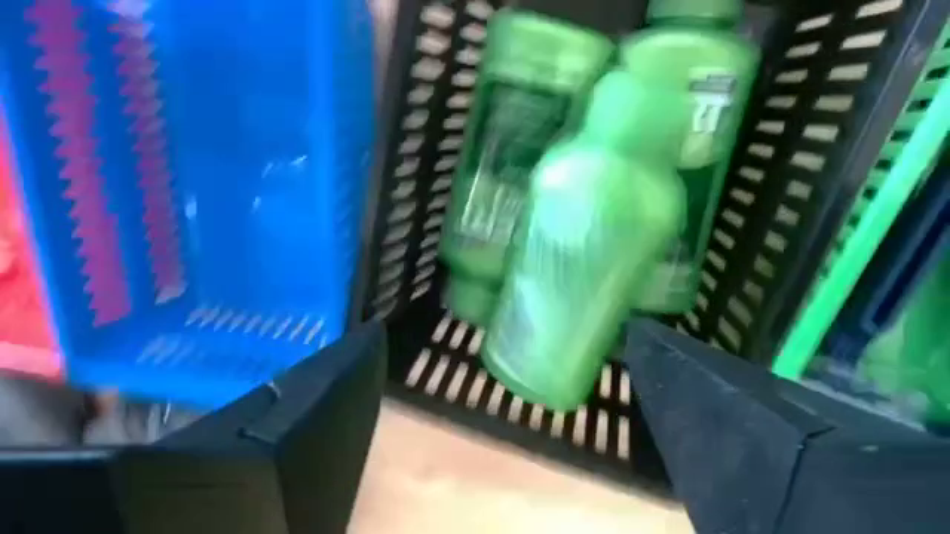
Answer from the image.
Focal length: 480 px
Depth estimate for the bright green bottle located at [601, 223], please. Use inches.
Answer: 4.8 in.
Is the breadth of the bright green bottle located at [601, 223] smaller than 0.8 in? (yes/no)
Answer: No.
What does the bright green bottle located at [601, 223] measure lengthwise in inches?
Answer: 3.7 in.
